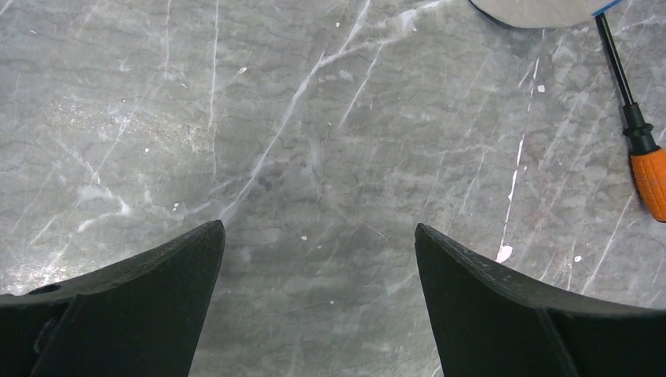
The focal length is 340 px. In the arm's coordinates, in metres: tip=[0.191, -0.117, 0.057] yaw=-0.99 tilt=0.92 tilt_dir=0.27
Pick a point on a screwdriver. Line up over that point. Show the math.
Screwdriver: pixel (648, 155)
Where the gripper would land: (289, 218)
Gap right in the picture ~ 0.293 m
Gap up in the picture ~ 0.045 m
Picture right, in the arm's axes = (cos(yaw), sin(yaw)) = (cos(-0.99), sin(-0.99)) = (0.549, -0.836)
Picture up, in the arm's axes = (-sin(yaw), cos(yaw)) = (0.836, 0.549)
Move = gap right * picture right + gap up * picture up = 0.293 * (0.549, -0.836) + 0.045 * (0.836, 0.549) = (0.198, -0.220) m
New position = tip + move = (0.191, -0.117) + (0.198, -0.220) = (0.389, -0.337) m
Length of the move = sqrt(0.198**2 + (-0.220)**2) = 0.296 m
Lined up before the move (within 0.02 m)? 0.296 >= 0.02, so no
